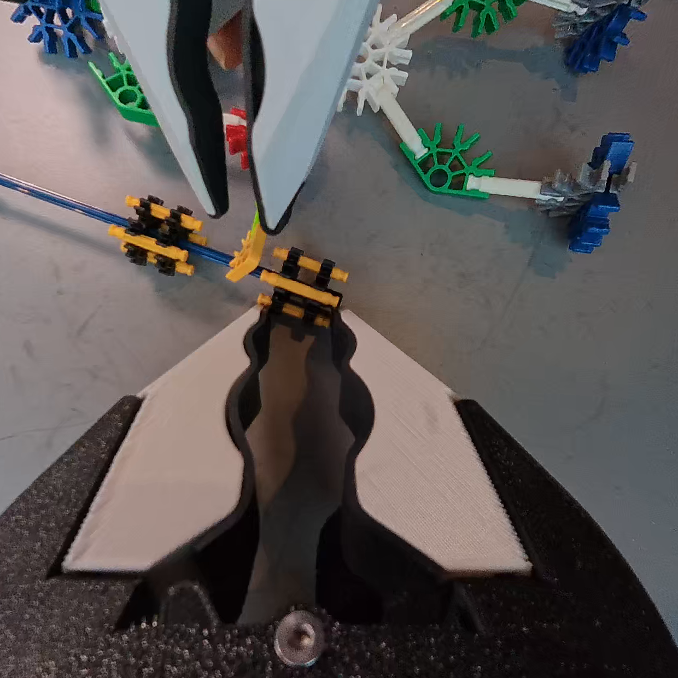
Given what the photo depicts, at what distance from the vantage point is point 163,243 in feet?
0.46

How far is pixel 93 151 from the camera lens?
16.2 cm

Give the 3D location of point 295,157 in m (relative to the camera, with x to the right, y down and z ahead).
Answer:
(-0.011, -0.044, 0.110)

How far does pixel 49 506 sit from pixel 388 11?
0.22 m

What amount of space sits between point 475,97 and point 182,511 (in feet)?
0.64

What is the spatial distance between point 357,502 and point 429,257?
0.12 metres

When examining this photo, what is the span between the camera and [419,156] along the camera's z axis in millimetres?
169

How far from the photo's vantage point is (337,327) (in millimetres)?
131

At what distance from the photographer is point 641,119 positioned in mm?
199

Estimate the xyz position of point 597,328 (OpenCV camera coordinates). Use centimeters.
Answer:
(9.4, -0.3, 17.1)

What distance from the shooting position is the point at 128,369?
0.14 m

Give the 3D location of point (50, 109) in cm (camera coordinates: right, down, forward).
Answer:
(-11.1, -8.7, 16.4)

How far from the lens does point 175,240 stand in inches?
5.65

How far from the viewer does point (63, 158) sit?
16.0cm

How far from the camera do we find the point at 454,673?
0.159 feet

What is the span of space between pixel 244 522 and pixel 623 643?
0.175 feet

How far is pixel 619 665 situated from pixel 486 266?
136 millimetres
